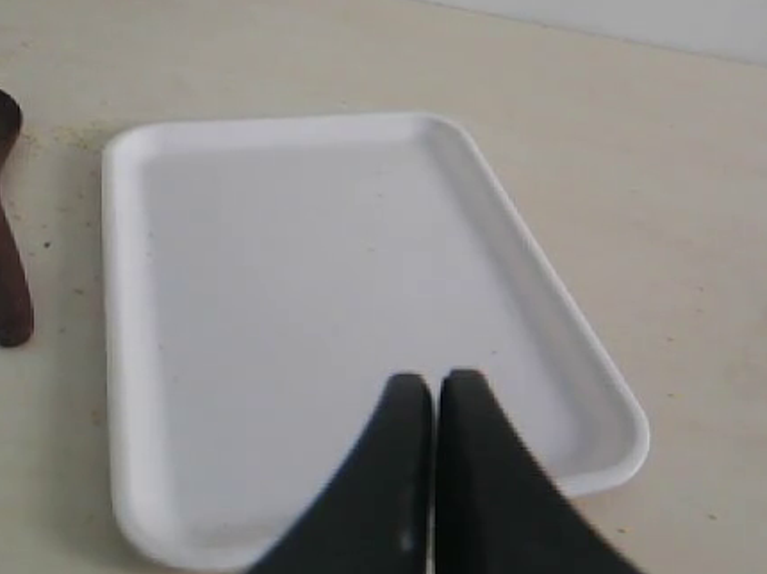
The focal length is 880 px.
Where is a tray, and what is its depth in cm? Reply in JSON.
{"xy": [296, 259], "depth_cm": 41.4}
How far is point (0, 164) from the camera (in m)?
0.439
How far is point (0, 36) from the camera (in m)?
0.546
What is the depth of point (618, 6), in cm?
65.6
